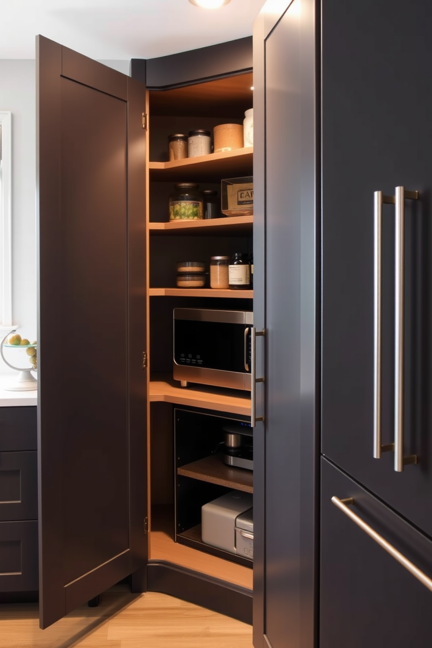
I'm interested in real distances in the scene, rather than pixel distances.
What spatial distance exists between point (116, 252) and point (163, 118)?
3.12 ft

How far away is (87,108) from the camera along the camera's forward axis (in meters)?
2.05

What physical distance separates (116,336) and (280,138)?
3.38 ft

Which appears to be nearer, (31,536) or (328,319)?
(328,319)

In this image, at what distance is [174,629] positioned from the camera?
2143 mm

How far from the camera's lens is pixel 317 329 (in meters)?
1.24

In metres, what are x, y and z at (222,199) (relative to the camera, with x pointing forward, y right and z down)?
(2.33, 0.03, -0.50)

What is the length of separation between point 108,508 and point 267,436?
844 mm

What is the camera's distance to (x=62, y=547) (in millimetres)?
2002

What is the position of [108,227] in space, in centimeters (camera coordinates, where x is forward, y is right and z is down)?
(215, -40, -36)

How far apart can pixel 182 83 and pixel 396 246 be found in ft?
5.68

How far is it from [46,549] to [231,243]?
158 centimetres

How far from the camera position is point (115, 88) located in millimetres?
2166

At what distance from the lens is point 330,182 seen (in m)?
1.17

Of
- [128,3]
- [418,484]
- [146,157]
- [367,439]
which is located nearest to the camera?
[418,484]

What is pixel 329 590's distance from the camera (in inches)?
47.4

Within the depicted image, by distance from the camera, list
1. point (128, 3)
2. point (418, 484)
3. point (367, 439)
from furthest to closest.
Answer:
1. point (128, 3)
2. point (367, 439)
3. point (418, 484)

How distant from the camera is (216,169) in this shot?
2468 millimetres

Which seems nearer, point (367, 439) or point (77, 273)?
point (367, 439)

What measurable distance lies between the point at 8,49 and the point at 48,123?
32.9 inches

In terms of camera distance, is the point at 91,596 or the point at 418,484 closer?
the point at 418,484

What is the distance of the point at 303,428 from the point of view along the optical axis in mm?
1354

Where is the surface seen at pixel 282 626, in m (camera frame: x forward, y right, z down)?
(1.56, 0.18, 0.82)
